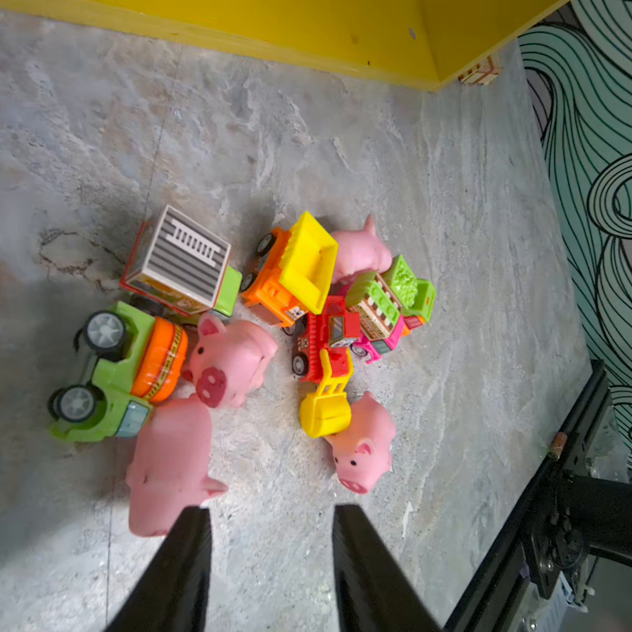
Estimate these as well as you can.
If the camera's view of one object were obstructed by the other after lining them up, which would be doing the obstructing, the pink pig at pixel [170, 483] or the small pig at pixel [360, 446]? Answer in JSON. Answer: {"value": "the pink pig"}
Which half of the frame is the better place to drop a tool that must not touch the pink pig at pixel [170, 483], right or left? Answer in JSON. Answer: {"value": "right"}
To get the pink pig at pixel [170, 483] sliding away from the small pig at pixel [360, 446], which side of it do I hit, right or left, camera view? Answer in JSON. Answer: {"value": "right"}
